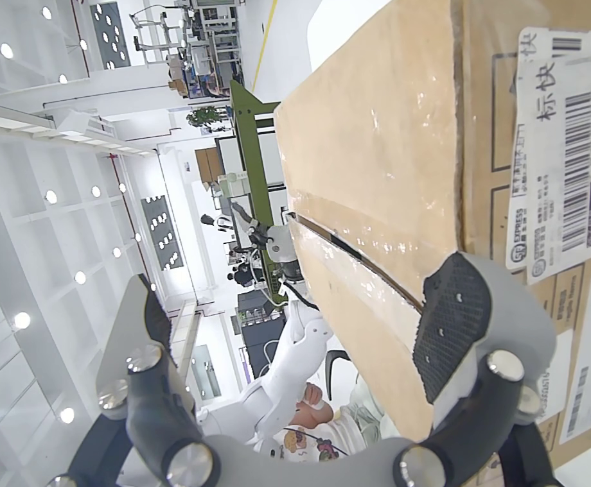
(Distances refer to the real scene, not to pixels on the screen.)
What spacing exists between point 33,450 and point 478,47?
5.693 meters

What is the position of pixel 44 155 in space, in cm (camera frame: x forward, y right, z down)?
(522.2, -419.1, -145.9)

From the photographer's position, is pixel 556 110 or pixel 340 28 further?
pixel 340 28

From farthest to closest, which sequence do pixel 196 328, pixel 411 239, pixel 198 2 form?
1. pixel 196 328
2. pixel 198 2
3. pixel 411 239

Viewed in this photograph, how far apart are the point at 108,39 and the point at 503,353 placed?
7876 mm

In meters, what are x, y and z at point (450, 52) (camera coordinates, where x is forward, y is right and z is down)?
(0.079, 0.041, -0.052)

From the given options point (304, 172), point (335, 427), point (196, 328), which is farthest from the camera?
point (196, 328)

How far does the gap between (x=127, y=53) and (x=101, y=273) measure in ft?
13.720

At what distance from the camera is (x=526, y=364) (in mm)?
68

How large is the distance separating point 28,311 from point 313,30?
5.460 m

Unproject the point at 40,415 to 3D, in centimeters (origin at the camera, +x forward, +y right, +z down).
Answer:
(407.0, -350.0, 234.4)

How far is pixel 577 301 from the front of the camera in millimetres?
107

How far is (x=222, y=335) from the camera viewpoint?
640.0 centimetres

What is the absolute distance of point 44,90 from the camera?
483.3cm

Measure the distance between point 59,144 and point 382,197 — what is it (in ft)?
23.385

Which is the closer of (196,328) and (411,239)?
(411,239)

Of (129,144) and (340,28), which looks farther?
(129,144)

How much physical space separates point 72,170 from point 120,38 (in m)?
2.659

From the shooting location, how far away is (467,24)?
2.96 inches

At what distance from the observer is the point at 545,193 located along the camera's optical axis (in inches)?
3.61

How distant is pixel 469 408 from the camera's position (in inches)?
2.45

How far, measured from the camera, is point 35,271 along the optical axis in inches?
176.14

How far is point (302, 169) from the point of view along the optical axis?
27.4cm
